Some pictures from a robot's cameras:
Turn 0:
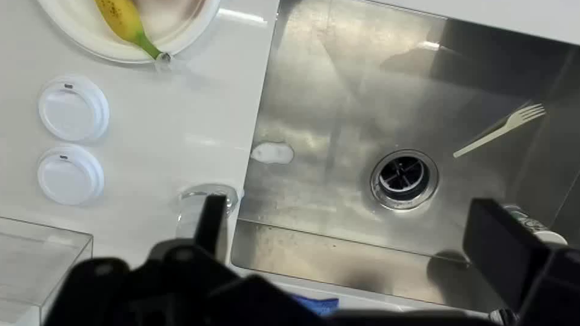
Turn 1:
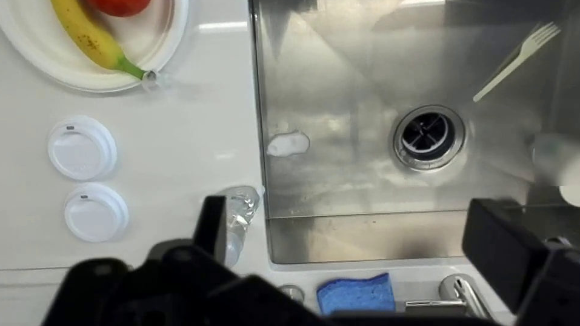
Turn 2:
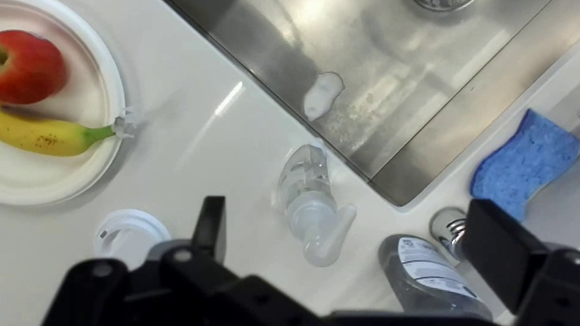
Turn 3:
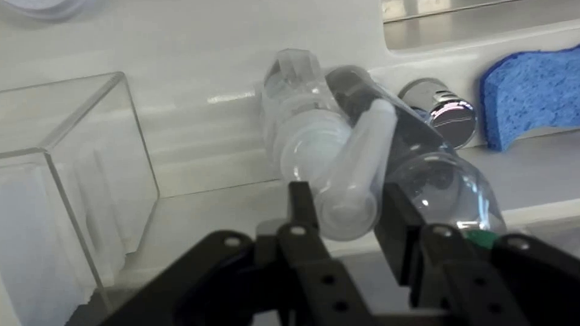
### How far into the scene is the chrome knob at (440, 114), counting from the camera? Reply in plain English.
Around 12.7 in.

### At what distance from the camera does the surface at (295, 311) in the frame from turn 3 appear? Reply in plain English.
Maybe 3.5 in.

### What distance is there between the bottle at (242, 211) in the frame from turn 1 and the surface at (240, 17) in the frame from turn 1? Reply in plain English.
~10.1 in

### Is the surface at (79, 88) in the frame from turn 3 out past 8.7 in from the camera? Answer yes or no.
Yes.

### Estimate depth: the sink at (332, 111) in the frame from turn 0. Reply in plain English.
The depth is 29.1 in.

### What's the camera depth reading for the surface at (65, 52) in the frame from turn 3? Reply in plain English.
Roughly 12.9 in.

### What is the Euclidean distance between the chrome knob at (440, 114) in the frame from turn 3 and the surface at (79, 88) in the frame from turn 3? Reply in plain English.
Looks like 10.0 in.

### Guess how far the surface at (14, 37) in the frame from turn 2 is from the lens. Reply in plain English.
It's roughly 15.4 in from the lens.

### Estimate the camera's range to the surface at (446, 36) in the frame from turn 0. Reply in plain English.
Somewhere near 26.7 in.

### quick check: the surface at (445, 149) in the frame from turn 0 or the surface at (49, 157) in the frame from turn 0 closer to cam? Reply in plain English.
The surface at (49, 157) in the frame from turn 0 is closer.

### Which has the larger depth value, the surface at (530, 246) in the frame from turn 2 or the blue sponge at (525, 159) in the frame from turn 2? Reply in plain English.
That's the blue sponge at (525, 159) in the frame from turn 2.

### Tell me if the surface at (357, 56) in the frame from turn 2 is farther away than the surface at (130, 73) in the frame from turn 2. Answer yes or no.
Yes.

